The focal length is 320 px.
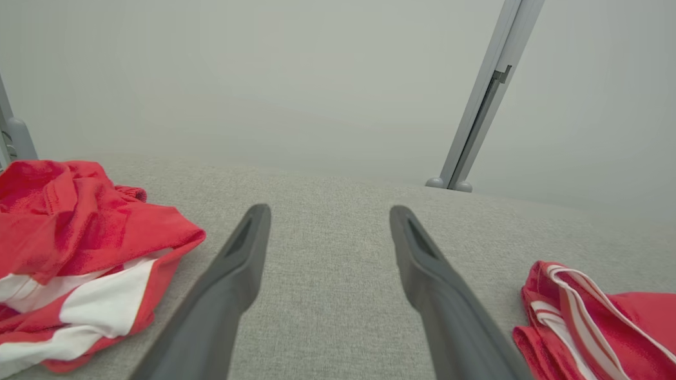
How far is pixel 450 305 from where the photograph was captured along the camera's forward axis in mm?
68

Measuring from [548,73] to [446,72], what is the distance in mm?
203

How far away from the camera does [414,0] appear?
21.94 inches

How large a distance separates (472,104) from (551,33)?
184 millimetres

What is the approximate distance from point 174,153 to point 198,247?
21.31 inches

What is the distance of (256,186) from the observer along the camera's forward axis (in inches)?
14.34

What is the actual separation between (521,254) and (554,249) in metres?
0.05

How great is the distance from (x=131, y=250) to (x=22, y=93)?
0.77 meters

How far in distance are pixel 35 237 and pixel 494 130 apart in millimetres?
733

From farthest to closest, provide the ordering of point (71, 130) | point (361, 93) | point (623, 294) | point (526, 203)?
point (71, 130), point (361, 93), point (526, 203), point (623, 294)

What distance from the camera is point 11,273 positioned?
15.1 cm

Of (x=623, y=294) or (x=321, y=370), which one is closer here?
(x=321, y=370)

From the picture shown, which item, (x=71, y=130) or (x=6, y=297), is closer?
(x=6, y=297)

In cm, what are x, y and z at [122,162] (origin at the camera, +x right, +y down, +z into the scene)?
(-26.4, -3.4, 38.5)

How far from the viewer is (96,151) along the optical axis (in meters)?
0.73

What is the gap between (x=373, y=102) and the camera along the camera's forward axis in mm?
649

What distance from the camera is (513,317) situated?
0.24 metres

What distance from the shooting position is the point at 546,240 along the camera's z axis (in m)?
0.34

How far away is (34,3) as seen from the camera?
0.57 meters

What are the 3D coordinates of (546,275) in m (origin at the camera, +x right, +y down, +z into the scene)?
(0.152, 0.063, 0.227)

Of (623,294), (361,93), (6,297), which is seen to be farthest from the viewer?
(361,93)

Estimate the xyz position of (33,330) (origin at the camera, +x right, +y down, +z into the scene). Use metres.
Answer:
(-0.169, 0.078, 0.167)

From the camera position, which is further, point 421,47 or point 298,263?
point 421,47
